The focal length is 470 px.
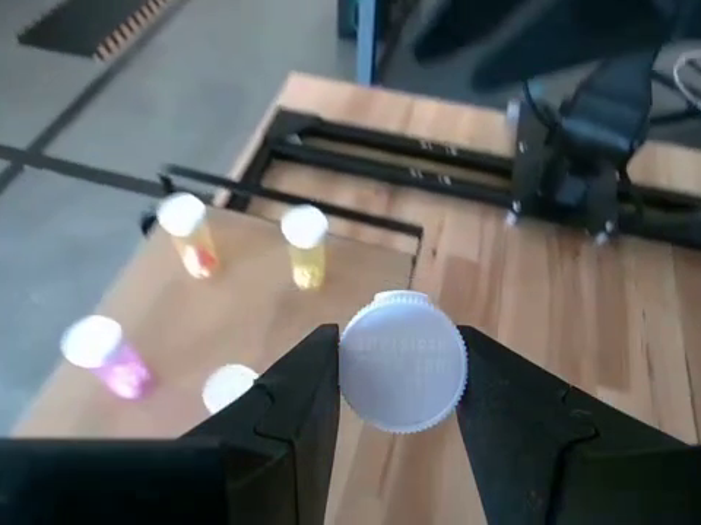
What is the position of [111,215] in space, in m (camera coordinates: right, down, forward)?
(-0.819, -0.163, 1.637)

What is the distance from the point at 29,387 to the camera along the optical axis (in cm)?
128.9

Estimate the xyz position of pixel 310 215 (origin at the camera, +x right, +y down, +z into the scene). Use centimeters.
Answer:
(-2.5, -2.9, 29.4)

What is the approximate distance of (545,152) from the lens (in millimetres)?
574

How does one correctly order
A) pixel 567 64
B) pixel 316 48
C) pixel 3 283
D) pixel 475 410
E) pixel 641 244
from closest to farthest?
pixel 475 410, pixel 567 64, pixel 641 244, pixel 3 283, pixel 316 48

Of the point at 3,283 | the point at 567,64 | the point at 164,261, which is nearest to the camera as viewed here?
the point at 567,64

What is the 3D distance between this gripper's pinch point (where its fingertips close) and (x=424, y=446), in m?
0.339

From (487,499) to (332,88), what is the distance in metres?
0.682

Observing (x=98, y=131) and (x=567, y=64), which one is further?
(x=98, y=131)

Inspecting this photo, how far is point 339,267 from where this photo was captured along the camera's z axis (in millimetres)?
340

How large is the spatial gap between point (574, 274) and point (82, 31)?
2.612 m

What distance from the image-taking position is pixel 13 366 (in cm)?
132.2

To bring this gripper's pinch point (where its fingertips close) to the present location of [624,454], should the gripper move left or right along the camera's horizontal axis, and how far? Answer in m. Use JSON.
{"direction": "right", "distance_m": 0.017}

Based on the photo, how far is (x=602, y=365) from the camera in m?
0.456

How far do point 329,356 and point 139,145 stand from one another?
1985mm

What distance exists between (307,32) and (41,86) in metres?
1.199

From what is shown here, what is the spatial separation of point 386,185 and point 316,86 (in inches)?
8.46

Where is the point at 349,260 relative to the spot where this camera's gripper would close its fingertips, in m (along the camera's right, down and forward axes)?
(-0.013, -0.022, 0.235)

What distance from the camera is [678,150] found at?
2.060 ft

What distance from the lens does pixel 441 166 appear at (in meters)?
0.599

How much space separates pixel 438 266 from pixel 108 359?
35.6cm

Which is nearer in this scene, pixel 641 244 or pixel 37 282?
pixel 641 244

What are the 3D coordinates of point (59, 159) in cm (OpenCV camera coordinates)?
(-109.6, -38.8, 179.5)

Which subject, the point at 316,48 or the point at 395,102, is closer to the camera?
the point at 395,102

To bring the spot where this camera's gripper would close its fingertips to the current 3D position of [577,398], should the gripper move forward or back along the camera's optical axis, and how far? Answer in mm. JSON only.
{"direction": "back", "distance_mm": 40}

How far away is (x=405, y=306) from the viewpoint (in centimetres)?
9.5

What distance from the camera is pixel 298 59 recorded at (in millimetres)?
2152
